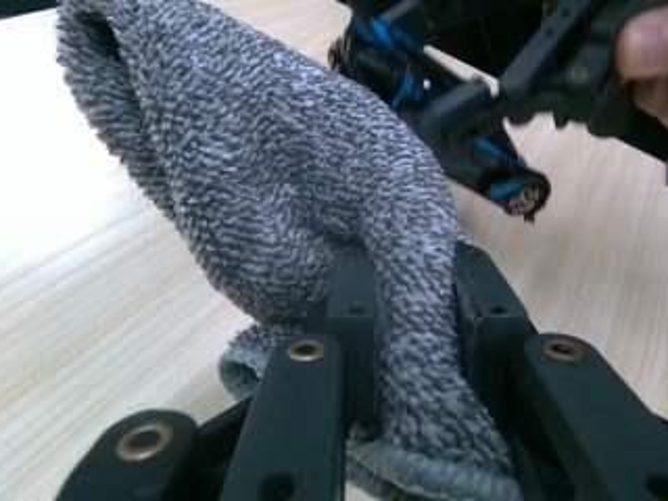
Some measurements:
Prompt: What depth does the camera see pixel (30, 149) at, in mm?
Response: approximately 282 millimetres

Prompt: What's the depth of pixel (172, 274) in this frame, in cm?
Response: approximately 24.1 centimetres

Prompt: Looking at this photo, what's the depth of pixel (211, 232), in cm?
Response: approximately 10.7 centimetres

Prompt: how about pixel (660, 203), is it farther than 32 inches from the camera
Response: no

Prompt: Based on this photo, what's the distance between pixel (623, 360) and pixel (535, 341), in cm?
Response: approximately 23.0 centimetres

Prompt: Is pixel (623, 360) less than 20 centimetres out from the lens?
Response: no

